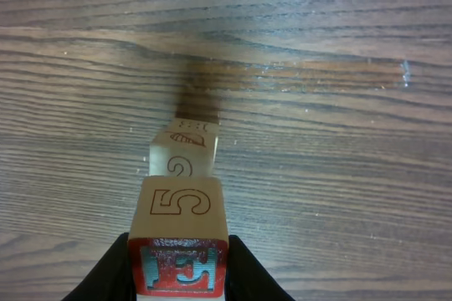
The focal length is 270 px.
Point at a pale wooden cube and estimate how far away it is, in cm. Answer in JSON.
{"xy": [184, 143], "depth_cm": 13.0}
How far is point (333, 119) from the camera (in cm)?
17.0
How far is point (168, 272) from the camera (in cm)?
8.3
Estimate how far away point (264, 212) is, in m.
0.197
